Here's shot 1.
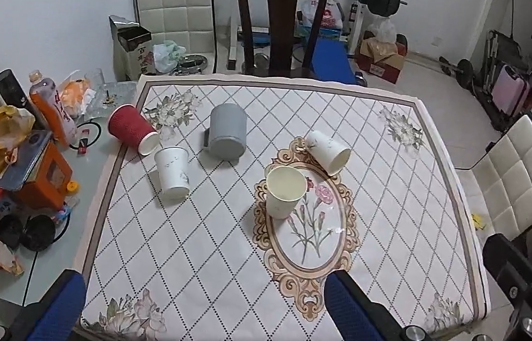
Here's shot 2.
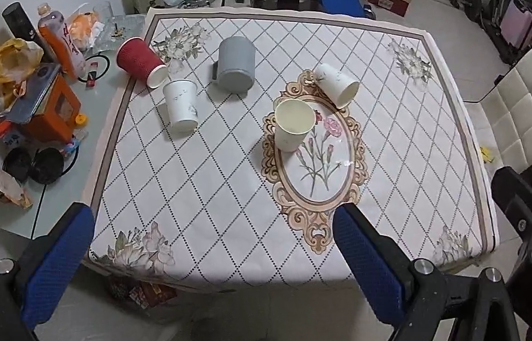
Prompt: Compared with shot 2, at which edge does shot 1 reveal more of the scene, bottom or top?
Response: top

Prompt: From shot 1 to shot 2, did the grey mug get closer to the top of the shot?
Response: yes

